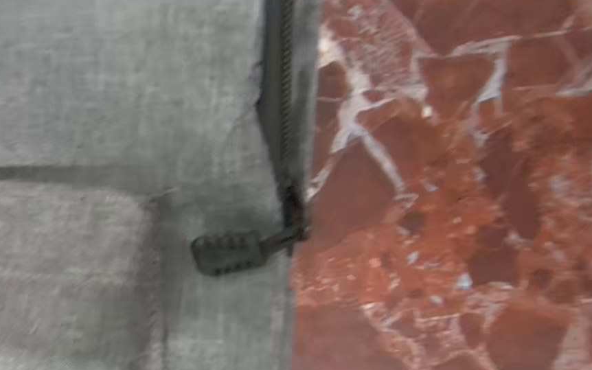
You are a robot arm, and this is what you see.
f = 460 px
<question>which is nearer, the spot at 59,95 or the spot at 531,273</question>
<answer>spot at 59,95</answer>
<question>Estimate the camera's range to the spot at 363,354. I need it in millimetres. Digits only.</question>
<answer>215</answer>
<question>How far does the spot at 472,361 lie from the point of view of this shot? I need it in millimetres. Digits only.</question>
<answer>229</answer>
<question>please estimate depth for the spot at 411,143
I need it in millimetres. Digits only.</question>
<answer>233</answer>
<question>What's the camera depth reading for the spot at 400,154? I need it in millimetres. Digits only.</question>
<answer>231</answer>
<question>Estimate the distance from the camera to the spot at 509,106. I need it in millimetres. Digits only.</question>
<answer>248</answer>
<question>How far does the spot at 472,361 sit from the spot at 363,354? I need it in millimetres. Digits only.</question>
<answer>47</answer>
